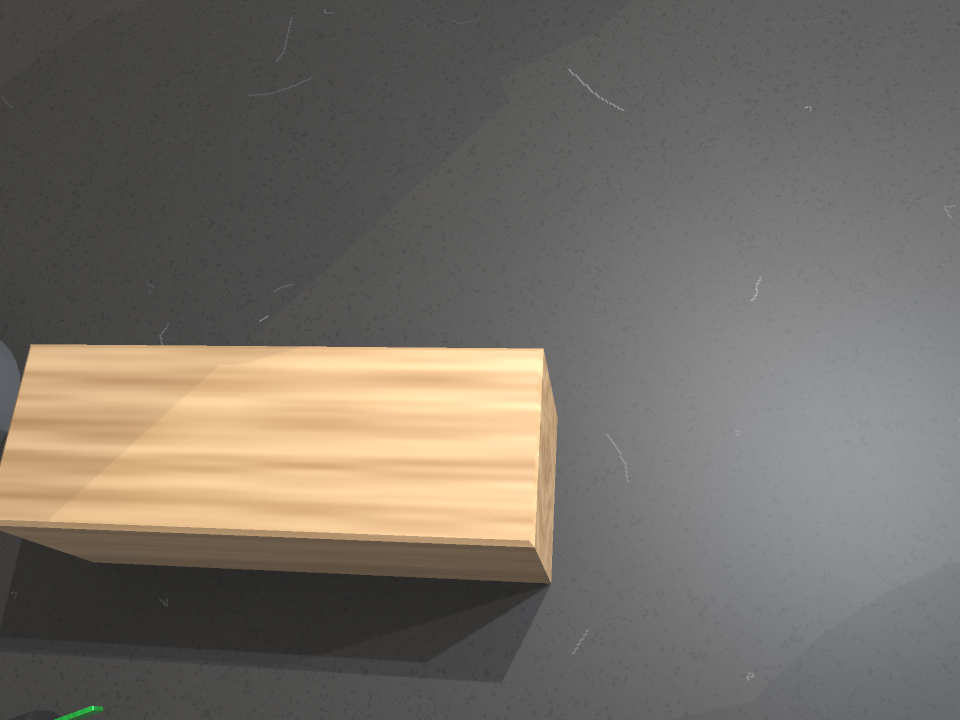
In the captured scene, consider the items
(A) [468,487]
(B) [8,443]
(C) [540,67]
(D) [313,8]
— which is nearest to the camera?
(A) [468,487]

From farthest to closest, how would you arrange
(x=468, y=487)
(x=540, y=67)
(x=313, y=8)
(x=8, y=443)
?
1. (x=313, y=8)
2. (x=540, y=67)
3. (x=8, y=443)
4. (x=468, y=487)

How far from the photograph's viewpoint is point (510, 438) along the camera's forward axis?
25.4cm

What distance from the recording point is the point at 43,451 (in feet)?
0.891

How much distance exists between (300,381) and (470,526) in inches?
2.55

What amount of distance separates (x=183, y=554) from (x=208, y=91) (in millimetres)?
199

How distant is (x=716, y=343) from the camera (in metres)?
0.322

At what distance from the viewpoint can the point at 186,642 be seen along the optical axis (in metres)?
0.310

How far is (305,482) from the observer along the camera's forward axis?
0.844 ft

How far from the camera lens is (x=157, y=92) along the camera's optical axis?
397mm

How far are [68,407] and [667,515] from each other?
185 millimetres

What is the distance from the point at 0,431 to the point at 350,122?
0.175 m

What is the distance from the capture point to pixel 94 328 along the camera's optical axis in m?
0.359

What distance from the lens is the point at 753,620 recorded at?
288 mm

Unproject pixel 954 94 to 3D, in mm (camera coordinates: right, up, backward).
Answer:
(172, 96, -345)

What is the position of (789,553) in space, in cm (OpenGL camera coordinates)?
(9.6, -6.0, -29.4)

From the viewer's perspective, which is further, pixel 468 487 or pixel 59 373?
pixel 59 373

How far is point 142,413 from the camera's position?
272mm

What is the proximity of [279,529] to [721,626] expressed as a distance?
13.6 cm

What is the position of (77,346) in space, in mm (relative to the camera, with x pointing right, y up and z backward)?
(-120, 4, -283)

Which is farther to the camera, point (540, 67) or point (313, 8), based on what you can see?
point (313, 8)

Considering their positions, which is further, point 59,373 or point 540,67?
point 540,67

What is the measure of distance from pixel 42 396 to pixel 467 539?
5.27 inches
